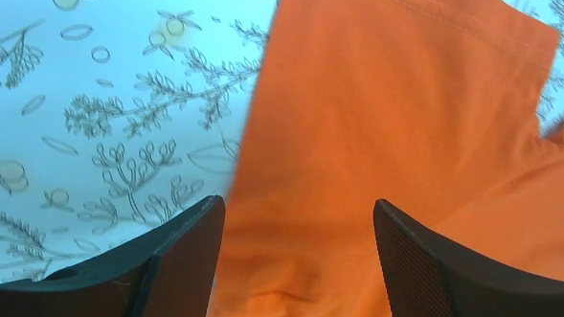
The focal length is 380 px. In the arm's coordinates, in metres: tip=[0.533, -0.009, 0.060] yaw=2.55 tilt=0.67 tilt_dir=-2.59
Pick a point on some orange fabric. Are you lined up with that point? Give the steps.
Orange fabric: pixel (403, 78)
Spot straight below the gripper: (271, 175)
Error right in the image ~ 0.069 m
Error up in the image ~ 0.046 m
Image right, in the arm's axes = (cos(yaw), sin(yaw)) = (cos(2.55), sin(2.55)) = (-0.830, 0.558)
Image up, in the arm's axes = (-sin(yaw), cos(yaw)) = (-0.558, -0.830)
Move = error right * image right + error up * image up = 0.069 * (-0.830, 0.558) + 0.046 * (-0.558, -0.830) = (-0.083, 0.000) m
Target = tip + move = (0.533, -0.009) + (-0.083, 0.000) = (0.450, -0.009) m
Distance to move = sqrt((-0.083)**2 + 0.000**2) = 0.083 m
Lined up (within 0.02 m)? 0.083 >= 0.02, so no
